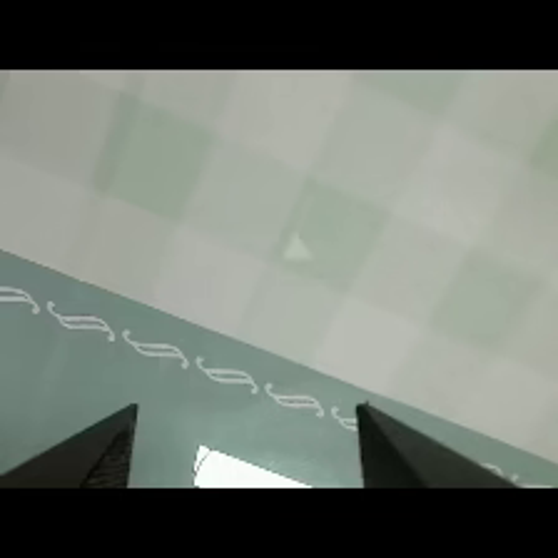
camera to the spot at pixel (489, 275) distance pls roughly 0.257 m
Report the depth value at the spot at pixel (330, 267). roughly 0.255 m
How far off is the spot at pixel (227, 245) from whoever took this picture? roughly 0.250 m
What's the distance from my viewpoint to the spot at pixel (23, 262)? roughly 0.252 m
